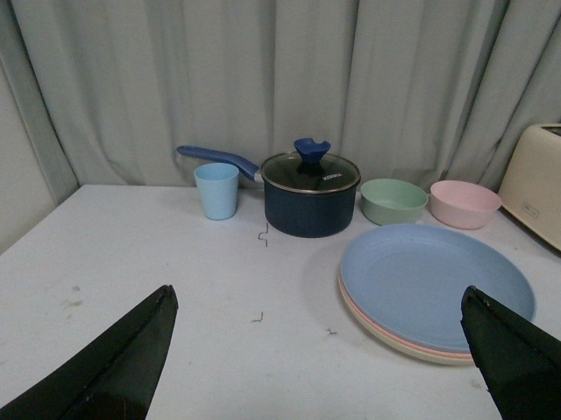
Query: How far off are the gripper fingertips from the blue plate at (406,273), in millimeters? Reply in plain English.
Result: approx 426 millimeters
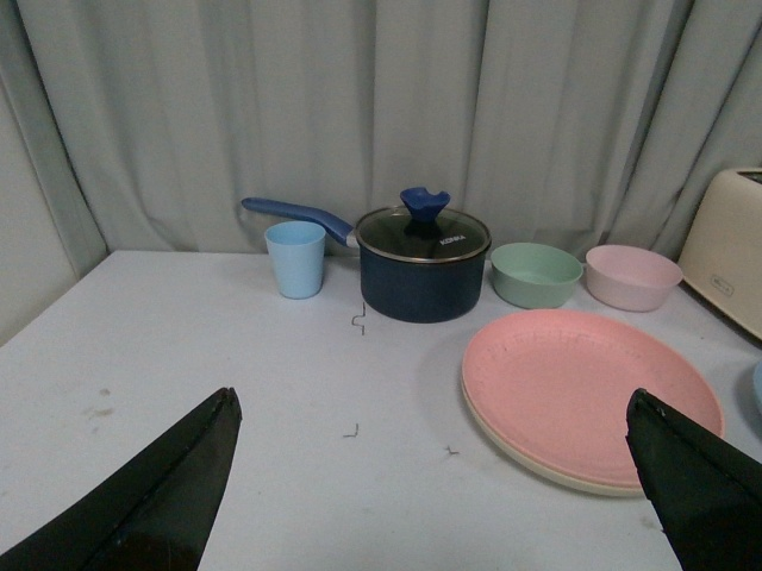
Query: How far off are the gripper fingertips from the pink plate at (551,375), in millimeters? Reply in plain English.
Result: approx 426 millimeters
